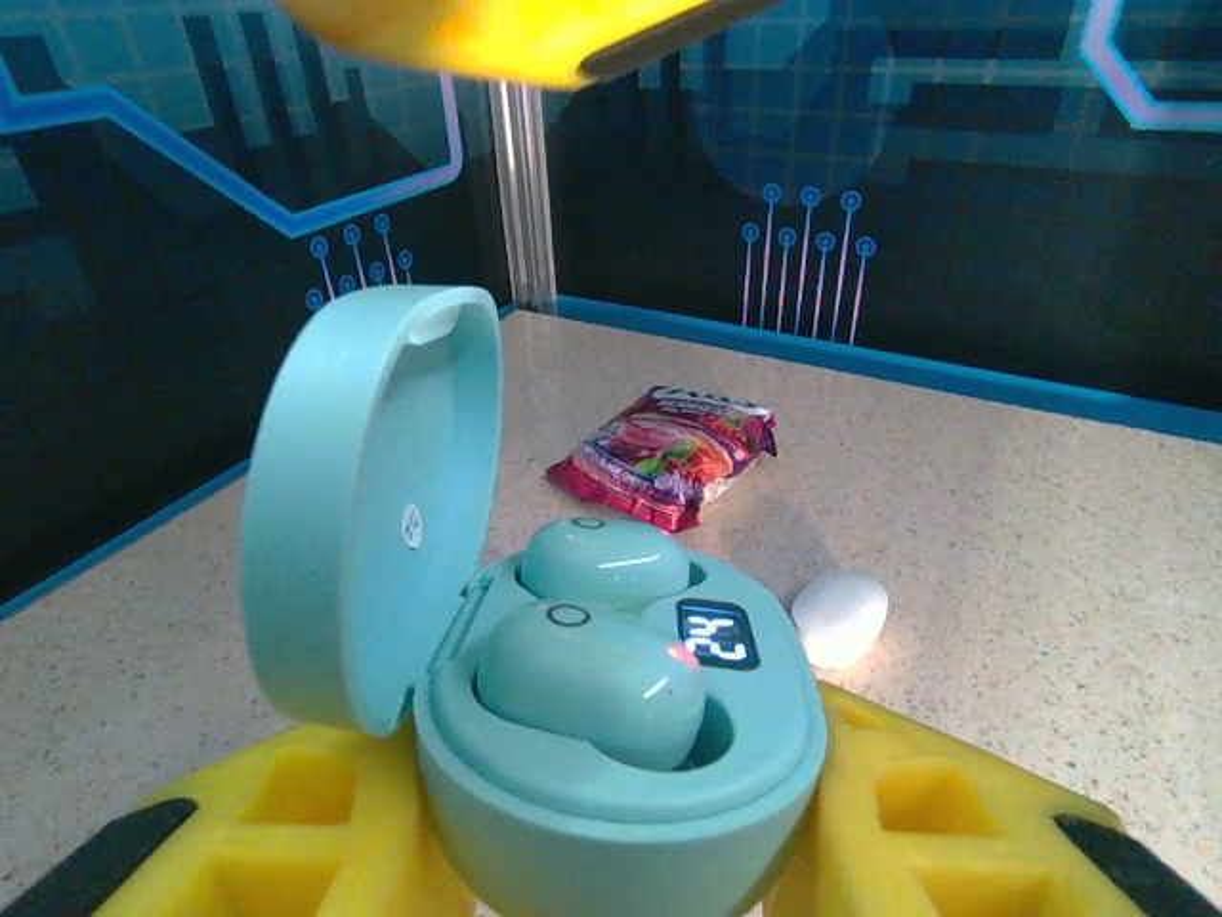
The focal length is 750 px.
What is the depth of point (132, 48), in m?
0.463
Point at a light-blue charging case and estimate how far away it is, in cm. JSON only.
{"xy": [388, 344], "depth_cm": 5.7}
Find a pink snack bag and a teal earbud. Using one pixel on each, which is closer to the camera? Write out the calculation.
Pink snack bag: pixel (676, 447), depth ≈ 48.0 cm
Teal earbud: pixel (587, 673), depth ≈ 6.1 cm
Depths: 6.1 < 48.0
Closer: teal earbud
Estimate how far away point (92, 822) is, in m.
0.327
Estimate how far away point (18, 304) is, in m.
0.443
